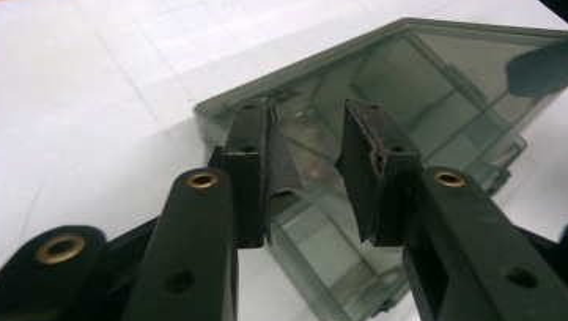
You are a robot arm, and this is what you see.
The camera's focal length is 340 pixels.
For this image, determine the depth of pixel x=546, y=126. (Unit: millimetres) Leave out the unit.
331
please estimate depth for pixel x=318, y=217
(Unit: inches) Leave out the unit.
9
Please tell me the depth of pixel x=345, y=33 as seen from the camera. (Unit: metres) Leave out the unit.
0.32
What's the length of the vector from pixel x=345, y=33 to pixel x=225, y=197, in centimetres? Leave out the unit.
29
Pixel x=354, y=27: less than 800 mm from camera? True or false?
True
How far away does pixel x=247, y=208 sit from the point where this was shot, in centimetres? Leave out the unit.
9
